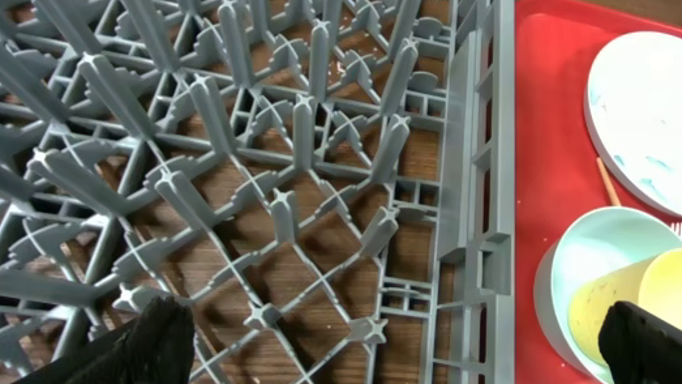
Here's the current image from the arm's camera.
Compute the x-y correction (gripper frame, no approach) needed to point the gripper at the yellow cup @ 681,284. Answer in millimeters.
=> The in-plane displacement from the gripper axis to the yellow cup @ 681,284 amounts to 162 mm to the right and 89 mm down.
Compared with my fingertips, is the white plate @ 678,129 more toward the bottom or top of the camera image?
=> The white plate @ 678,129 is closer to the top edge than the fingertips.
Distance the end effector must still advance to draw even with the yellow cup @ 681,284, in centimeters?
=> 11.8 cm along the approach axis.
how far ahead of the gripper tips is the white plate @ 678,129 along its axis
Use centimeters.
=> About 29.2 cm.
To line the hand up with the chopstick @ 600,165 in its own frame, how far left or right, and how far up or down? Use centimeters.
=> To line the gripper up with the chopstick @ 600,165 in its own frame, it should move 16.7 cm to the right and 7.5 cm down.
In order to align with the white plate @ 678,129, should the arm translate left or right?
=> For the white plate @ 678,129, it's right.
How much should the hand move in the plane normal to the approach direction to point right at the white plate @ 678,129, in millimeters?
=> The gripper should go 255 mm to the right and 60 mm down.
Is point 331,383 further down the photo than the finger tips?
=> Yes.
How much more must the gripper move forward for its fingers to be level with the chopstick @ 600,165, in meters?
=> About 0.249 m along the axis.
